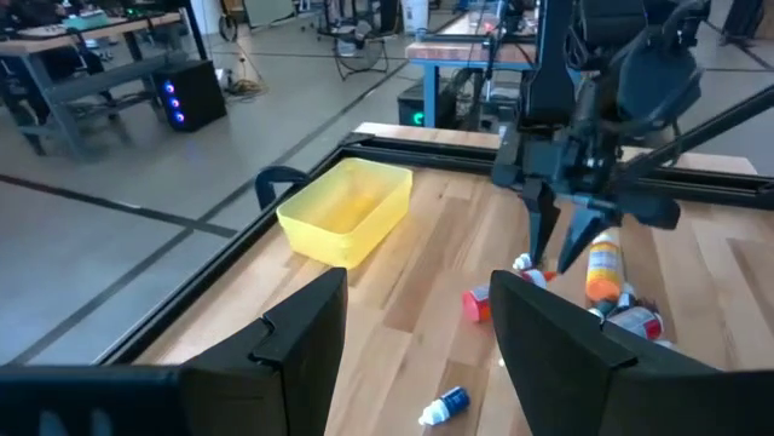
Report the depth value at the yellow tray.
About 651 mm.
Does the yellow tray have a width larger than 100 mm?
Yes.
